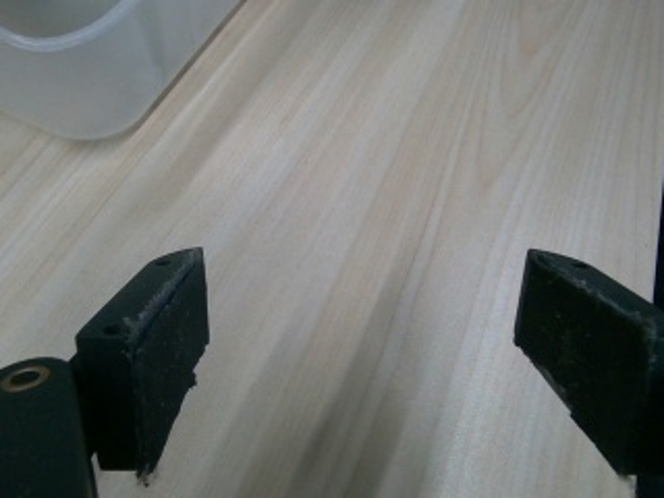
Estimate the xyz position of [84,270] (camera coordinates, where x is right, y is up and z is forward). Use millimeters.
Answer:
(-80, -7, 144)

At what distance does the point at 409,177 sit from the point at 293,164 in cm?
4.5

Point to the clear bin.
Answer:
(81, 71)

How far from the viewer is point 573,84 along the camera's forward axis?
0.675ft

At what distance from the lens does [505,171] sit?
18.0cm

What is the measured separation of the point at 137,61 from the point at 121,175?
0.133 ft

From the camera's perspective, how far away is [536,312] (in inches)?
3.50

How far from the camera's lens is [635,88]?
209mm

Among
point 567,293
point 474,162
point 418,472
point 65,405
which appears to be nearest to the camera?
point 65,405

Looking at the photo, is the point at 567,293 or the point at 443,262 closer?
the point at 567,293

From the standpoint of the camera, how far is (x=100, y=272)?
0.473 feet

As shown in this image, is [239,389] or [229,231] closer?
[239,389]

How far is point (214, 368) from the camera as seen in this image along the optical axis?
0.136 meters

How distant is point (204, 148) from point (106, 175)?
0.036 metres

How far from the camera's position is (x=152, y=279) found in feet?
0.268

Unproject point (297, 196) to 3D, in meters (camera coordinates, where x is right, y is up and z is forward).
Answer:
(-0.013, 0.019, 0.165)

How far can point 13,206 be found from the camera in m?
0.150

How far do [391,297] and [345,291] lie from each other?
16 millimetres
